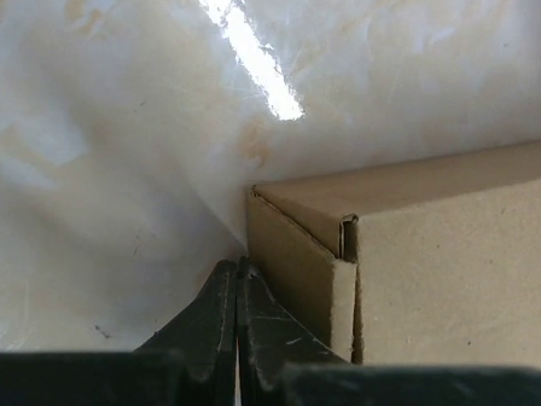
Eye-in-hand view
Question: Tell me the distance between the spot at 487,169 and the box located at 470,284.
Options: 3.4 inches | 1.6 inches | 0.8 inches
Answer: 1.6 inches

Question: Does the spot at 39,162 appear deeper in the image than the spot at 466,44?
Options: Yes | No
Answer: No

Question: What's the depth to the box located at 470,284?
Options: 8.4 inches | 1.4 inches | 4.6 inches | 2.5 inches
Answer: 4.6 inches

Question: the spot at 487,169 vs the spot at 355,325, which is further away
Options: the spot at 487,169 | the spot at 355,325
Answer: the spot at 487,169

